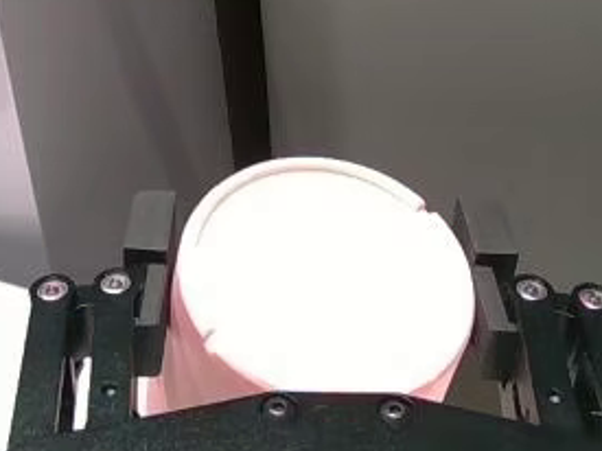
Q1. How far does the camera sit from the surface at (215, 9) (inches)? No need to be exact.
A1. roughly 40 inches

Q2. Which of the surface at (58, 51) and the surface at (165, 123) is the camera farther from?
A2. the surface at (165, 123)

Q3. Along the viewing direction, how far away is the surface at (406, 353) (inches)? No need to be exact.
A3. roughly 6 inches

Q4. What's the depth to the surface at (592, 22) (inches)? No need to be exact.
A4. roughly 33 inches

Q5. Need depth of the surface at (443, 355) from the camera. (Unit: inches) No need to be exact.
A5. roughly 6 inches

